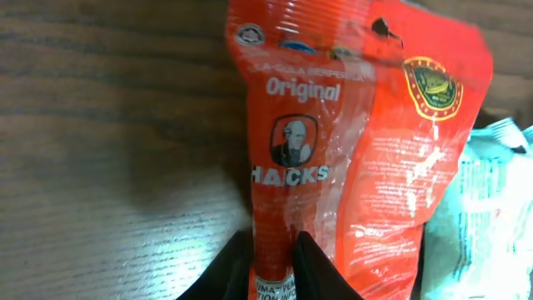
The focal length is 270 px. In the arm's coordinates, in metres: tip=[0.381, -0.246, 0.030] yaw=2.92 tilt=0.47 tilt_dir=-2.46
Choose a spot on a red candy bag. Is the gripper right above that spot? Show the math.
Red candy bag: pixel (366, 158)
Where the gripper would land: (265, 245)
Gap right in the picture ≈ 0.045 m
Gap up in the picture ≈ 0.030 m
Picture right, in the arm's axes = (cos(yaw), sin(yaw)) = (cos(2.92), sin(2.92)) = (-0.976, 0.220)
Picture up, in the arm's axes = (-sin(yaw), cos(yaw)) = (-0.220, -0.976)
Move = gap right * picture right + gap up * picture up = 0.045 * (-0.976, 0.220) + 0.030 * (-0.220, -0.976) = (-0.051, -0.019) m
Target = tip + move = (0.381, -0.246) + (-0.051, -0.019) = (0.330, -0.265) m
Distance to move = sqrt((-0.051)^2 + (-0.019)^2) = 0.054 m
Lined up (within 0.02 m)? 0.054 >= 0.02, so no
